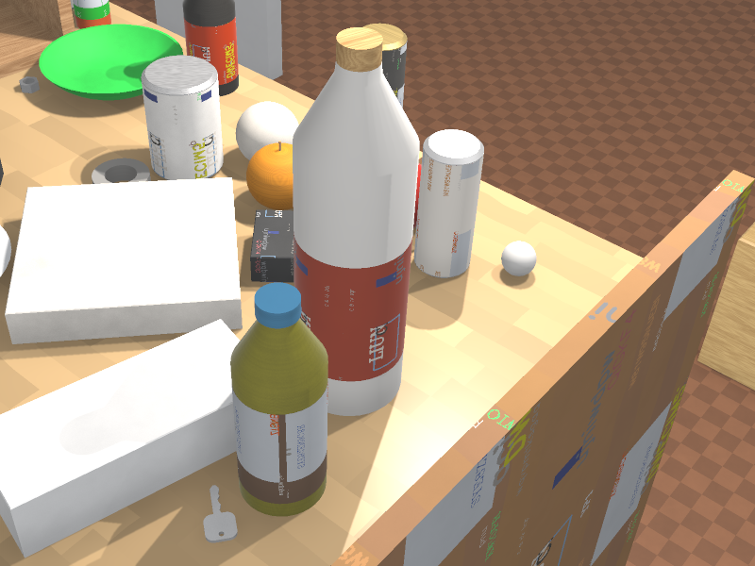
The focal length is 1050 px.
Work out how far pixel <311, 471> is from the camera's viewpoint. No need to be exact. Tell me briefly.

About 749 mm from the camera.

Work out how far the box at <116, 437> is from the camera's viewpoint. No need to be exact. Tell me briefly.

About 746 mm from the camera.

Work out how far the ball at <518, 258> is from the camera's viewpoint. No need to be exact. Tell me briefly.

About 963 mm from the camera.

